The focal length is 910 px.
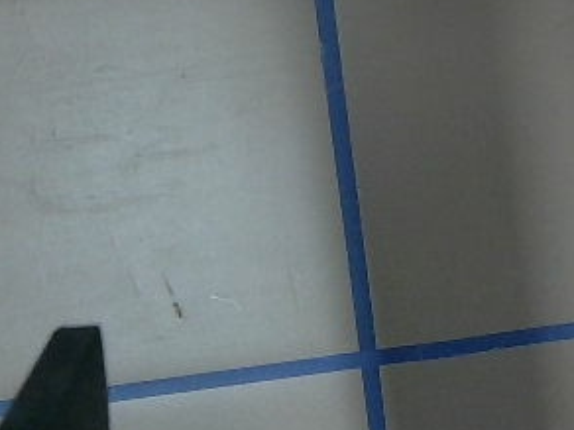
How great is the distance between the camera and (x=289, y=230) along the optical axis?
0.491 m

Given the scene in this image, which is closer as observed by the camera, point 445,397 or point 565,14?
point 565,14

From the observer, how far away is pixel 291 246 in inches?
19.37

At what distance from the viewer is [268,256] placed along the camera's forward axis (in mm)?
493

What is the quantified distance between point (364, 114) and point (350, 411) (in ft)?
0.539

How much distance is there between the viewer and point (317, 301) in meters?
0.498

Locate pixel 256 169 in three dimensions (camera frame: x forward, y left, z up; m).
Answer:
(0.484, 0.016, 0.024)

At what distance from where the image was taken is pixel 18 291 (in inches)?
19.59

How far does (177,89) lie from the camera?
475 mm

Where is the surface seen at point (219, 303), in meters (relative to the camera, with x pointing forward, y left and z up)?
(0.499, 0.037, -0.047)

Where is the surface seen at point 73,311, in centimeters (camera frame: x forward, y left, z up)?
(50.0, 11.5, -5.2)

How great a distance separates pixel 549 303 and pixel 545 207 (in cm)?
5.3

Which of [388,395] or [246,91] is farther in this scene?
[388,395]

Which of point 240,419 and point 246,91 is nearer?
point 246,91

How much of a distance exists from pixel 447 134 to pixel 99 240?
0.194 m

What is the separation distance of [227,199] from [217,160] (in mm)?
22

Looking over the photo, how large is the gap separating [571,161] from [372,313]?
134 mm

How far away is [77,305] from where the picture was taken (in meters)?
0.499

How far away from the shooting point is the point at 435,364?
1.657 feet

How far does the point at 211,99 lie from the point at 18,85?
10.1 centimetres

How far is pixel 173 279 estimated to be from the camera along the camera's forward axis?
19.53 inches
